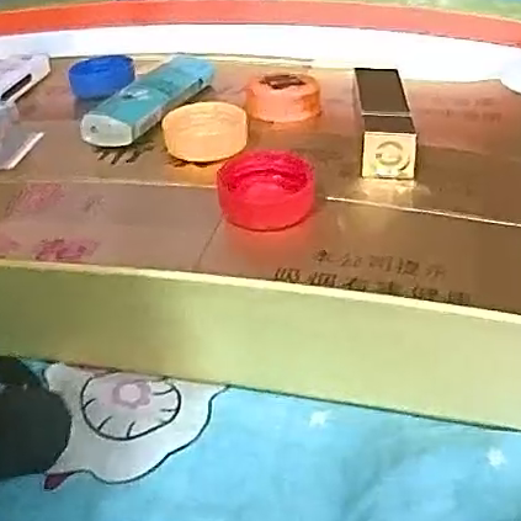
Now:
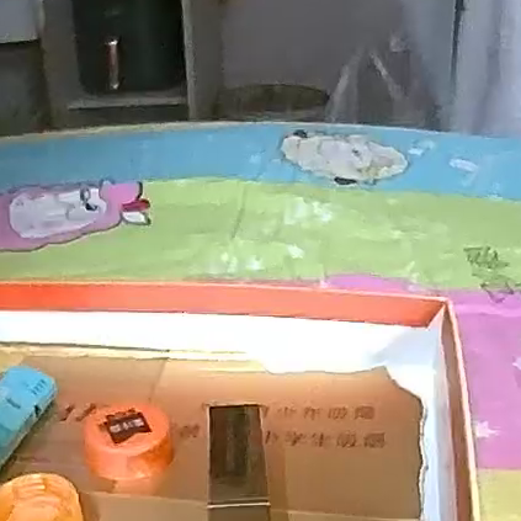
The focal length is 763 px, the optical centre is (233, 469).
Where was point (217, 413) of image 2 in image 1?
[363, 72]
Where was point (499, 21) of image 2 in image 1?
out of view
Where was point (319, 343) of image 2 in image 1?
[443, 56]
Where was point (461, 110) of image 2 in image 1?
out of view
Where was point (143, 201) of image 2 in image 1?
out of view
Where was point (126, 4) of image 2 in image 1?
out of view
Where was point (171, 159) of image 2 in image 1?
out of view
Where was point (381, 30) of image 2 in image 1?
out of view
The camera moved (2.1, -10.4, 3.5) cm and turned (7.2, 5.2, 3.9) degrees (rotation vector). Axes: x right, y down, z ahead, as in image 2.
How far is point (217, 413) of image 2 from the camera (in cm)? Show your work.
Same point in image 1: (363, 72)
Lens distortion: too large to triangulate
Estimated depth ~ 25.0 cm
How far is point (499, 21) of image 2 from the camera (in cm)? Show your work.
Same point in image 1: out of view, so can't triangulate
Estimated depth ~ 111.1 cm
